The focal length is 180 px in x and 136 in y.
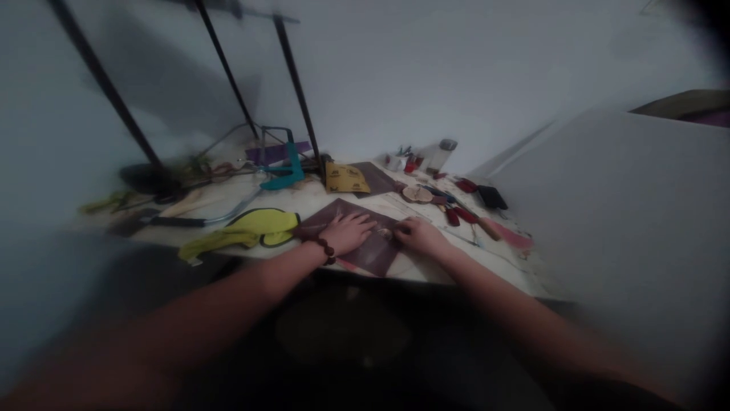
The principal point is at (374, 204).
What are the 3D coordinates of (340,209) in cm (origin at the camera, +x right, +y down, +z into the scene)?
(-10.5, 2.1, 55.2)

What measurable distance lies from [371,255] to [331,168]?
1.370 feet

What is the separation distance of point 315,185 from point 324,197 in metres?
0.079

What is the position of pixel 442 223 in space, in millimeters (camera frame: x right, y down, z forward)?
(218, 83, 580)

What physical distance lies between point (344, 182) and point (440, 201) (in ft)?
1.185

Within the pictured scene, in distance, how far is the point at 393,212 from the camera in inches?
22.82

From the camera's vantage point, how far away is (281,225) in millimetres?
440

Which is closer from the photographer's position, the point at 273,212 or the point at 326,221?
the point at 273,212

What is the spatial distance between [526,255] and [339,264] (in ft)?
1.788

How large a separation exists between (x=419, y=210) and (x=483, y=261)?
0.853ft

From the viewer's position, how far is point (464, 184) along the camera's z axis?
0.787 m

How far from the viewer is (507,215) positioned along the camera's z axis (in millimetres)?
660

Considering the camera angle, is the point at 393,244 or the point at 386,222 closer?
the point at 393,244

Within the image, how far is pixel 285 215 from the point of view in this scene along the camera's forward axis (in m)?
0.451

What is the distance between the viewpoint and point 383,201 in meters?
0.621

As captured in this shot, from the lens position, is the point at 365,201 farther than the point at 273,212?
Yes

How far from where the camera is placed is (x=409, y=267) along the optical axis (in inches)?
16.81

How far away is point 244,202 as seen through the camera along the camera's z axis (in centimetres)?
50.5

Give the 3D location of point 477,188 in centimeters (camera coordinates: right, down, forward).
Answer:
(43.6, -8.7, 75.8)

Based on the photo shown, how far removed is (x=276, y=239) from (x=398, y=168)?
583 mm

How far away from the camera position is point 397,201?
63.4cm
